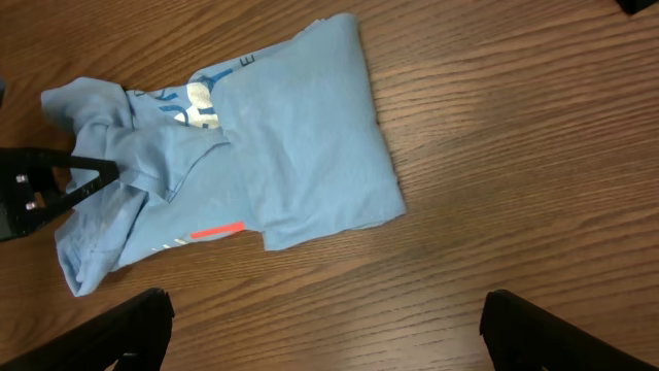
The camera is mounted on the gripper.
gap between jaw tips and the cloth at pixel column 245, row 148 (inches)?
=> 8.9 inches
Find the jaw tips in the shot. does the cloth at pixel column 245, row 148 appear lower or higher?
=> higher
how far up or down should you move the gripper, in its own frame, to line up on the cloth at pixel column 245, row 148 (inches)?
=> 1.0 inches down
